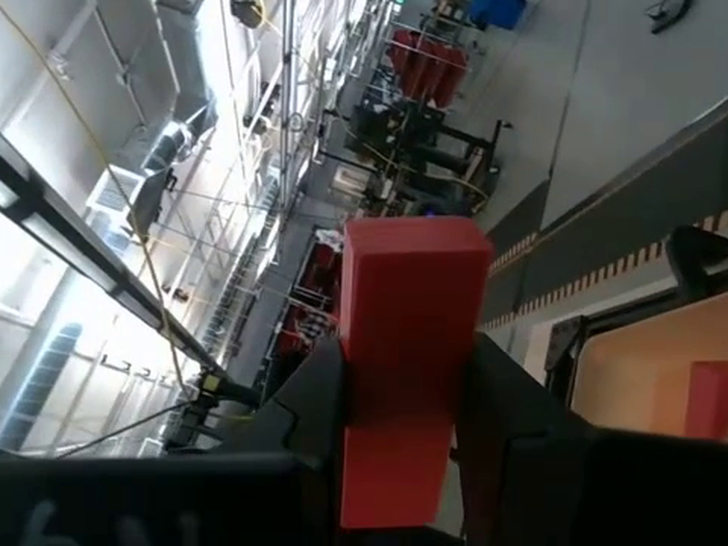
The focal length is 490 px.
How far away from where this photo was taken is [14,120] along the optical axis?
2326 millimetres

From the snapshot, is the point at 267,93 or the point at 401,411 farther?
the point at 267,93

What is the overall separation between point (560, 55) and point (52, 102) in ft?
12.123

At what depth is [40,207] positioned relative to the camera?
6.098ft

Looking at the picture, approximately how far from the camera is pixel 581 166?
299.5cm

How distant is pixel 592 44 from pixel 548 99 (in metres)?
0.532

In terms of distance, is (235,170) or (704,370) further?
(235,170)

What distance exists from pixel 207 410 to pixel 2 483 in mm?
1272

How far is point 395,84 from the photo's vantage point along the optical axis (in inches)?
191.91

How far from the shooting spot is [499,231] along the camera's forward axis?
3.869 m

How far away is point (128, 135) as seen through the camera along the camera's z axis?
3398 mm

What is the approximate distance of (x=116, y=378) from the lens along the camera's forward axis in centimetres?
382.4

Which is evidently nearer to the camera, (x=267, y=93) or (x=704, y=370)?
(x=704, y=370)

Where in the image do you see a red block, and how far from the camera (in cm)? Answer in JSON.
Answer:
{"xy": [712, 398], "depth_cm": 37.1}

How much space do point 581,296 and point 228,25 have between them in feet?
11.279

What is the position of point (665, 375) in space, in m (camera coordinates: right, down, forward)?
(0.262, 0.089, 0.444)

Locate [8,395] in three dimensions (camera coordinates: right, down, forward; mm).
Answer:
(-2145, 736, 2808)

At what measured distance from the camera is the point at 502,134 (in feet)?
15.784
